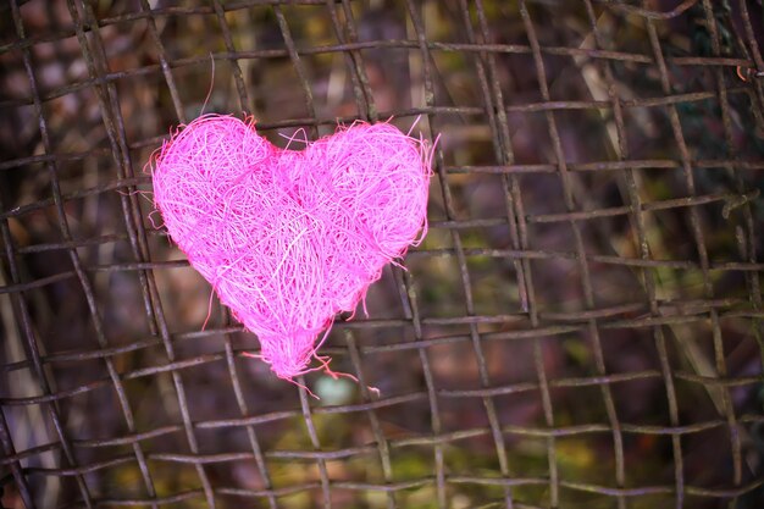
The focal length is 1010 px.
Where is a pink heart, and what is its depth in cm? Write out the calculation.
Position in the image: (292, 222)
Opposite edges: (162, 215), (424, 225)
Span in the image = sqrt((424 - 162)**2 + (225 - 215)**2) = 262 px
Real span ~ 8.5 cm
Distance = focal length * real span / span in the image = 1010 * 8.5 / 262 = 32.8 cm
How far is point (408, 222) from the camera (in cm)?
33.1
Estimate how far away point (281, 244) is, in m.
0.324
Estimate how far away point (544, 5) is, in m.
0.353
